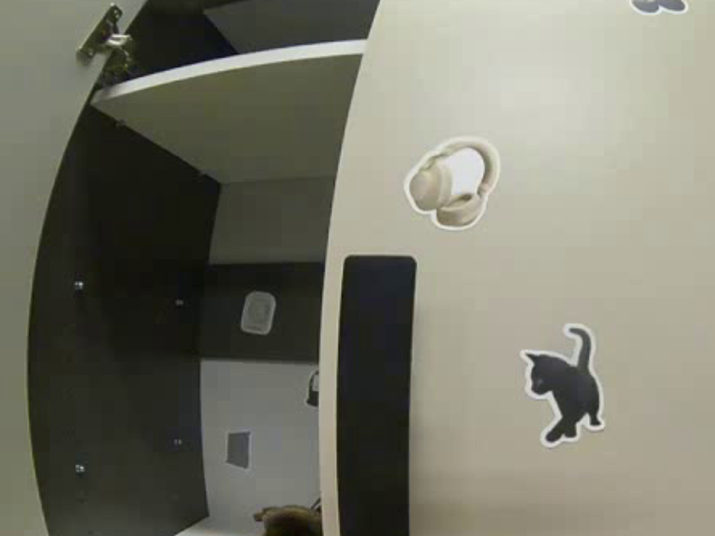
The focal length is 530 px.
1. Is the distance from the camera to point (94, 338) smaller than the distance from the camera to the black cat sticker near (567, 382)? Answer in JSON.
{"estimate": false}
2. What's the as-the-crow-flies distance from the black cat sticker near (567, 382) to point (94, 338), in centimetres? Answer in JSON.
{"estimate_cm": 42}
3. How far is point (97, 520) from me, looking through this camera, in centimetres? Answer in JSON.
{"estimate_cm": 40}
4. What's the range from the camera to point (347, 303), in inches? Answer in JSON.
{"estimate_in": 8}
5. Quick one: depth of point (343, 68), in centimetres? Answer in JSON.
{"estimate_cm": 36}
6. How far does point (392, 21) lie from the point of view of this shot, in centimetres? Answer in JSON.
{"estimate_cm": 28}
